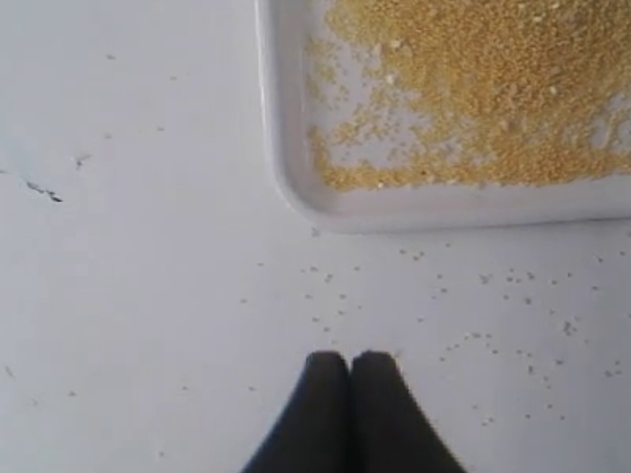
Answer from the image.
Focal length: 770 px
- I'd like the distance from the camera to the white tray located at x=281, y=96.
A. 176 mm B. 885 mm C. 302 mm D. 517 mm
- C
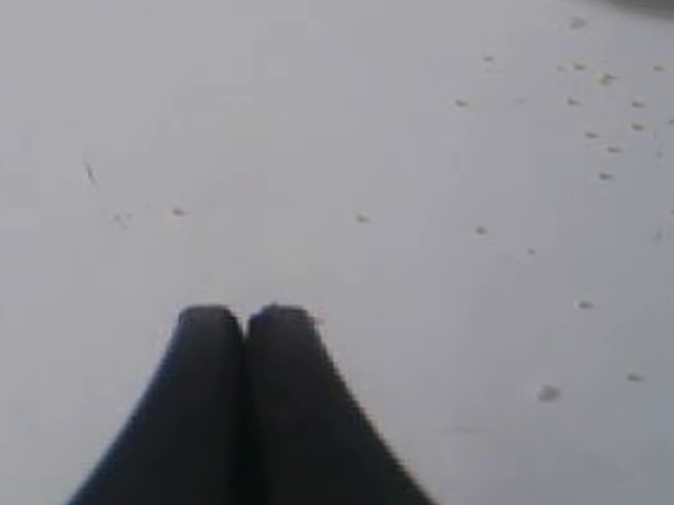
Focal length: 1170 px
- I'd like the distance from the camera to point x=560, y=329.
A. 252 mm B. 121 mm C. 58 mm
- A
